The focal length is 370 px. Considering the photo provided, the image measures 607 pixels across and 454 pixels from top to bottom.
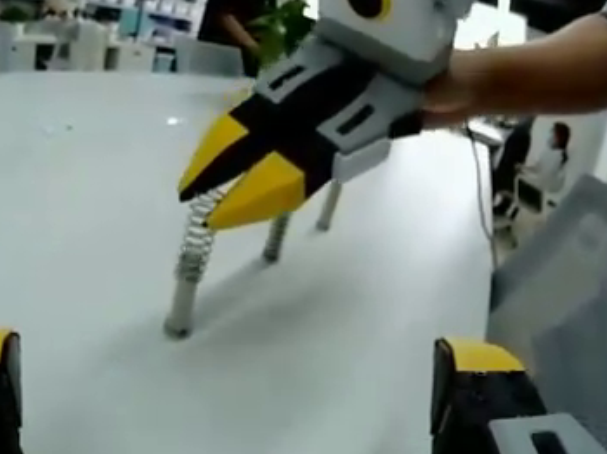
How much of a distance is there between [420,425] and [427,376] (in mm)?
45

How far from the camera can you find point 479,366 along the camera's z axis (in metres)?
0.093

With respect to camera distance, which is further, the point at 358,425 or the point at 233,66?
the point at 233,66

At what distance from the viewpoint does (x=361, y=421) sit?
0.187 metres

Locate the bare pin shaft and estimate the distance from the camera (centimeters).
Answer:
(182, 305), 19.7 centimeters

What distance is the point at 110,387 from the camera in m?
0.157

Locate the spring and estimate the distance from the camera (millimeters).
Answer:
(193, 241), 176 millimeters

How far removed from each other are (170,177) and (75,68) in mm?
2538

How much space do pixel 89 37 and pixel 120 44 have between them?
42.1cm

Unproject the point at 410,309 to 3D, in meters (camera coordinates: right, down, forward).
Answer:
(0.092, 0.071, 0.300)

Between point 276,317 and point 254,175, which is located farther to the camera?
point 276,317

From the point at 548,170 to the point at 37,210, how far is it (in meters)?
3.762

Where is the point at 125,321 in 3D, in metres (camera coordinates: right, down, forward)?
(-0.104, 0.061, 0.200)

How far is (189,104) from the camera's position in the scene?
807 millimetres

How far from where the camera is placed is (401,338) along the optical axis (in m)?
0.263

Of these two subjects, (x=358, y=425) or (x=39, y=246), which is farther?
(x=39, y=246)

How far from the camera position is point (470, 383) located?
85 mm

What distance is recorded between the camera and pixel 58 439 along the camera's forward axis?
11.9cm

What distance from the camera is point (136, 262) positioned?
25.4 centimetres
